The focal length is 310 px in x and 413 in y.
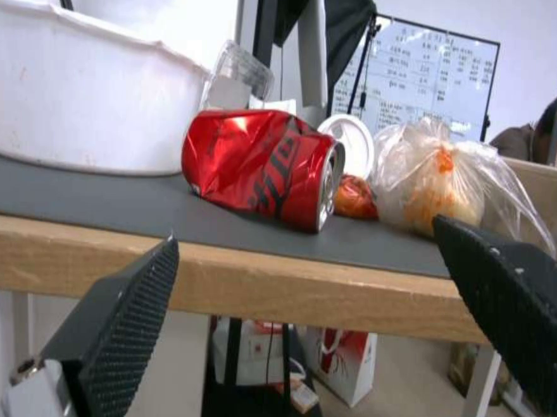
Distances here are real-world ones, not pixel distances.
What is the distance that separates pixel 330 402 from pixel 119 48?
1269 mm

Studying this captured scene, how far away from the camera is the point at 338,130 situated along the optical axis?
16.34 inches

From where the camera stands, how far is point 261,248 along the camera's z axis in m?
0.176

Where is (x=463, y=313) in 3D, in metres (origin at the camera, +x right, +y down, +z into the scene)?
(0.104, 0.045, 0.173)

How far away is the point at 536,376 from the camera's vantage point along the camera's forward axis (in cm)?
7.4

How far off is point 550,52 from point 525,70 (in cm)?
25.3

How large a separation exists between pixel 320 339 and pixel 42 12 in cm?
128.3

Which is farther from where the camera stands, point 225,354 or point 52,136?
point 225,354

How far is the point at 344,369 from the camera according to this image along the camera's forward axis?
1.255m

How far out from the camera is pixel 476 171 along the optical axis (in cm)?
25.0

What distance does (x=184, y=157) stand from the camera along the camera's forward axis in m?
0.257

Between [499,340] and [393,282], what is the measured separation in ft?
0.283

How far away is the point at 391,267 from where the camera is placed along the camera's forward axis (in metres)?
0.187

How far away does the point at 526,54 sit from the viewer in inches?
106.93

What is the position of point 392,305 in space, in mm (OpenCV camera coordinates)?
(62, 40, 167)

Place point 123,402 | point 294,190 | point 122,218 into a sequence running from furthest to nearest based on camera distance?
point 294,190, point 122,218, point 123,402

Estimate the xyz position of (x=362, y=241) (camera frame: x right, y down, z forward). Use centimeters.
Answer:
(6.2, 1.9, 22.8)

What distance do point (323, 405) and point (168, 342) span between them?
705 millimetres

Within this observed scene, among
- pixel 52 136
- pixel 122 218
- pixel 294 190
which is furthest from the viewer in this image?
pixel 52 136

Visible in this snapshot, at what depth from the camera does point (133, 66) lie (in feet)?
0.792

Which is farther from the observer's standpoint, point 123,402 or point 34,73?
point 34,73

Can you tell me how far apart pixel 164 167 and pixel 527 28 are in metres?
3.501
